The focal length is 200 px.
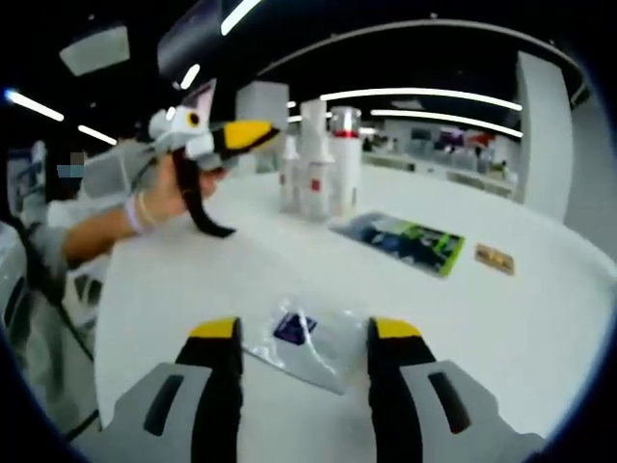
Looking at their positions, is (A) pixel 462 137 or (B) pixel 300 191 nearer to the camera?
(B) pixel 300 191

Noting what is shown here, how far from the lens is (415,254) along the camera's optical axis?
0.20 m

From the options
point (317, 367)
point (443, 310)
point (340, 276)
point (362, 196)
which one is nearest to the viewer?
point (317, 367)

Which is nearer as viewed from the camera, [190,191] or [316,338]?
[316,338]

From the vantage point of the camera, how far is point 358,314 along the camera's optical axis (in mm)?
133

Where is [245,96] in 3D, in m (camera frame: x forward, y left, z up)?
(3.995, 1.445, 3.207)

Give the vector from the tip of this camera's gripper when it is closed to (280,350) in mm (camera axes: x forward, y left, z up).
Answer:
(-21, 27, -16)

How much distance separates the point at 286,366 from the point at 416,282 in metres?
0.13

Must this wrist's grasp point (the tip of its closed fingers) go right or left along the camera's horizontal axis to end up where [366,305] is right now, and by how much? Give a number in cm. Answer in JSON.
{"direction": "right", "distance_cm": 3.4}

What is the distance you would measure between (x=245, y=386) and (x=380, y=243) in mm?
196

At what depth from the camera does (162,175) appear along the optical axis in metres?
0.23

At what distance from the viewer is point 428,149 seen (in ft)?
11.26

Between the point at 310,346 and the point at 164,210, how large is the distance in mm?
268

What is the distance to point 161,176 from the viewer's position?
23.2 centimetres

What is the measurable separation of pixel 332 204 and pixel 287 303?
18.3 centimetres

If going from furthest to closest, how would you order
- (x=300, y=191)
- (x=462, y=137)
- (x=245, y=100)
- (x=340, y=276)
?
1. (x=245, y=100)
2. (x=462, y=137)
3. (x=300, y=191)
4. (x=340, y=276)

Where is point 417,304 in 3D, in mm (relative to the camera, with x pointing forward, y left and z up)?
(136, -88, -57)

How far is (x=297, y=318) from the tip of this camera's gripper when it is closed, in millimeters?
18

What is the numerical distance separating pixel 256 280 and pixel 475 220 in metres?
0.41

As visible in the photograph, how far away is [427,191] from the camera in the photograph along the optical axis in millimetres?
516

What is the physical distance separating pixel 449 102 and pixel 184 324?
508.1cm

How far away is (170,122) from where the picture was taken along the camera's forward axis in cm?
20.5

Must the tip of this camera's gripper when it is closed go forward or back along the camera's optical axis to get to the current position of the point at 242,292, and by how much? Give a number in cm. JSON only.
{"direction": "forward", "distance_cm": 2.7}

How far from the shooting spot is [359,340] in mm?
112

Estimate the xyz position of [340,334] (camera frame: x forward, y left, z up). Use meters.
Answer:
(0.117, -0.022, -0.065)

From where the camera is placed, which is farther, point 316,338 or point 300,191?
point 300,191

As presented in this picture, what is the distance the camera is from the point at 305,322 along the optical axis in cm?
12.7
